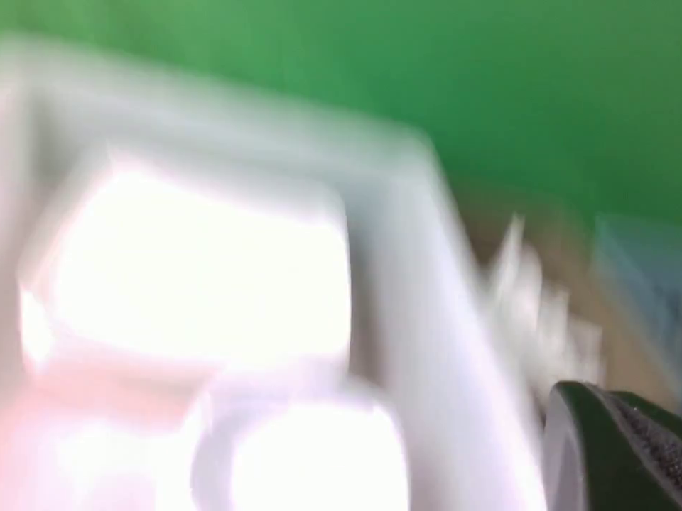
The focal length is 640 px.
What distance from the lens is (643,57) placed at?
0.627 meters

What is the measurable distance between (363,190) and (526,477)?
0.331 metres

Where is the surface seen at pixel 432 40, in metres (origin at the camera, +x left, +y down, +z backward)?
(-0.086, -0.202, -0.603)

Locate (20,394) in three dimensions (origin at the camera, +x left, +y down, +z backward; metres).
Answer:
(0.207, 0.091, -0.423)

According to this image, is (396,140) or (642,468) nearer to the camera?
(642,468)

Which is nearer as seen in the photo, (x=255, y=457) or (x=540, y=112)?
(x=255, y=457)

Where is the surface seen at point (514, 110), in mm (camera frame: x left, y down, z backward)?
(-179, -150, -660)

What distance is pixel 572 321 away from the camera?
0.613 meters

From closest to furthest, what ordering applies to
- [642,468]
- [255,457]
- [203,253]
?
1. [642,468]
2. [255,457]
3. [203,253]

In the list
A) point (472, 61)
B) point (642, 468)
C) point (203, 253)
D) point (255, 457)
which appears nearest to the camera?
point (642, 468)

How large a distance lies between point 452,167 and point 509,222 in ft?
0.286

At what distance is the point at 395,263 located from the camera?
1.807 ft

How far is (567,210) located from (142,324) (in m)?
0.527

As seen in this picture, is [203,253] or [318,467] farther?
[203,253]

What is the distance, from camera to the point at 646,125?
2.234 feet

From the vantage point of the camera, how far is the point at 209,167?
22.08 inches

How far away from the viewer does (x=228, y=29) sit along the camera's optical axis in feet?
1.901

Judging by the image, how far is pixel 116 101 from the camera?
1.766ft

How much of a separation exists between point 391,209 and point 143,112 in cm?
23.0

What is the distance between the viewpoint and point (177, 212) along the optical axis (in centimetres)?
50.5

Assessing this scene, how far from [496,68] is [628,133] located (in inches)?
6.92

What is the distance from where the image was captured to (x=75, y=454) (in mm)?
407

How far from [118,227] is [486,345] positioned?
0.276 m
